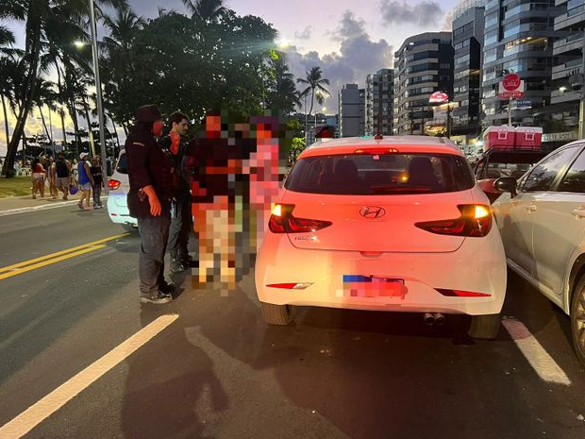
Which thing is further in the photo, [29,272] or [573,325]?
[29,272]

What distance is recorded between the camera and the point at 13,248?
28.4 ft

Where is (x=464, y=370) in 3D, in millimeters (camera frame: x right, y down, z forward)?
(1202, 1053, 3410)

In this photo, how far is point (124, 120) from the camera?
32.0m

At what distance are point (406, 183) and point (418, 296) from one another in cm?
87

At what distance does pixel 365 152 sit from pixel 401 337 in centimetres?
154

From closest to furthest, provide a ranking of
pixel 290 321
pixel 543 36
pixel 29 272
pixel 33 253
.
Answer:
pixel 290 321, pixel 29 272, pixel 33 253, pixel 543 36

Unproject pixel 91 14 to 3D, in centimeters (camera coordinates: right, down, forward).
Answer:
(-896, -916, 2217)

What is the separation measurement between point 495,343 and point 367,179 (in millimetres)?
1657

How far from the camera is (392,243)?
339cm

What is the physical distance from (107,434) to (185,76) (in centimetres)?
2773

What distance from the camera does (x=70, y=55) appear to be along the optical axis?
3281cm

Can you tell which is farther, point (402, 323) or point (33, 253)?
point (33, 253)

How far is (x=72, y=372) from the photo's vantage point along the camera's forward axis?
3.52 m

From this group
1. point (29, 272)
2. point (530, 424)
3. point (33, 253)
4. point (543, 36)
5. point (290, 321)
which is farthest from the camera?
point (543, 36)

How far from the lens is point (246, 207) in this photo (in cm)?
597

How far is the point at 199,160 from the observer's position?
18.8 ft

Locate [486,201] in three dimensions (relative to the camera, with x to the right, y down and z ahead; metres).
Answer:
(1.41, -0.13, 3.55)

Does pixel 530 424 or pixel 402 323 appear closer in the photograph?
pixel 530 424

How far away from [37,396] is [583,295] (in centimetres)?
373

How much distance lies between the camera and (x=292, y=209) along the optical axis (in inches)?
145

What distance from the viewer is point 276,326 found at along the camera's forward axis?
14.2 ft

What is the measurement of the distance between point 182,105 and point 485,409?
29.2 m
